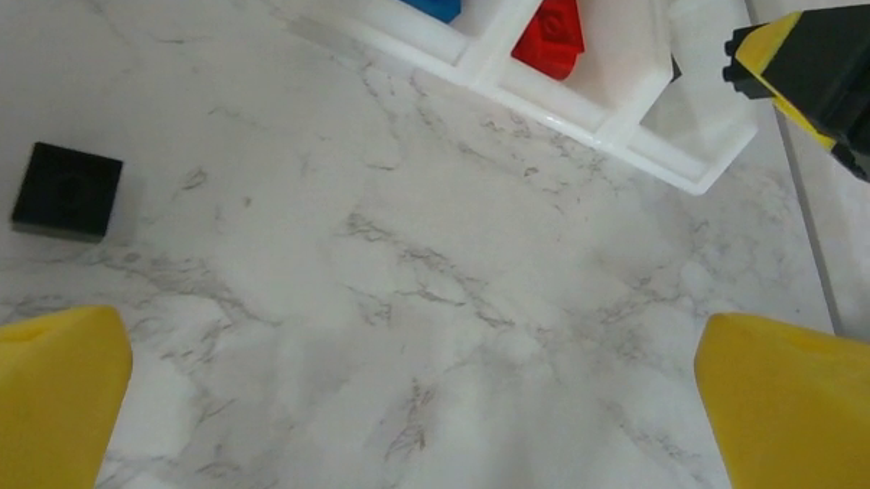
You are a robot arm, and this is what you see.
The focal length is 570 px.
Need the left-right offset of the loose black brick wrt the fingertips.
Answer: From here, 0.132 metres left.
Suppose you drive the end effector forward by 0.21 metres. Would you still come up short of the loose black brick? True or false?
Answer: False
